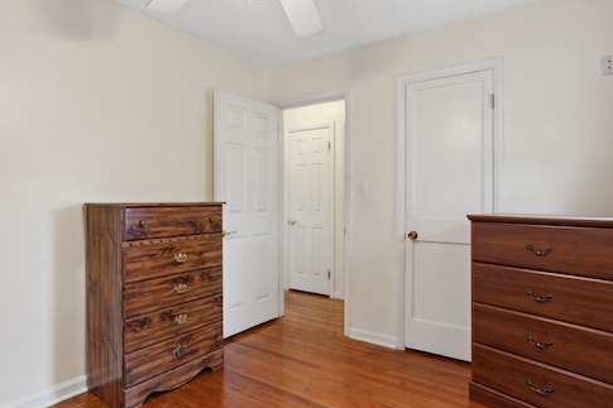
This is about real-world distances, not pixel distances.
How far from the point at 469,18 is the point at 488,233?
1.50m

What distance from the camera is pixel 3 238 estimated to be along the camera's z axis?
6.20ft

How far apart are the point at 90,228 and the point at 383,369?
2036 millimetres

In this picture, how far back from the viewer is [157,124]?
8.58 ft

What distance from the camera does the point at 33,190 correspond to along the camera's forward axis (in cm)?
200

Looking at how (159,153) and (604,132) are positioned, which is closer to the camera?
(604,132)

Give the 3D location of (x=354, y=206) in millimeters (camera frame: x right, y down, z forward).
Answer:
(385, 21, 3044)

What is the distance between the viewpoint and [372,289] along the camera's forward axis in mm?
2959

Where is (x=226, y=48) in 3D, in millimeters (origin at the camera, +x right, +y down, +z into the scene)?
(-654, -1271, 3083)

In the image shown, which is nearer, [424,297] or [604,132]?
[604,132]

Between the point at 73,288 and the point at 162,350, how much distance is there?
0.64m

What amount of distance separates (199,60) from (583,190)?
8.98 feet

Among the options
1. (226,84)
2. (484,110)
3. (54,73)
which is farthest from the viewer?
(226,84)

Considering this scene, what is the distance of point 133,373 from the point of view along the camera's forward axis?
77.9 inches

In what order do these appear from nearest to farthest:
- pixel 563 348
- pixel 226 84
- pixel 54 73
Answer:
pixel 563 348, pixel 54 73, pixel 226 84

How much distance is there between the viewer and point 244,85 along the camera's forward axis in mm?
3330

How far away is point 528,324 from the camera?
1884mm

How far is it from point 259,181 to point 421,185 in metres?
1.38

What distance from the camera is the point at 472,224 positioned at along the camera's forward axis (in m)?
2.12

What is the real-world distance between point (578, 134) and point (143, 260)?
8.46 ft

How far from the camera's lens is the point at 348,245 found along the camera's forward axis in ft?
10.1

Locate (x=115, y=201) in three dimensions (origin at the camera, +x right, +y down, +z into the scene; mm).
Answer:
(-1217, -16, 2382)

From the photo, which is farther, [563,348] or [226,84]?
[226,84]
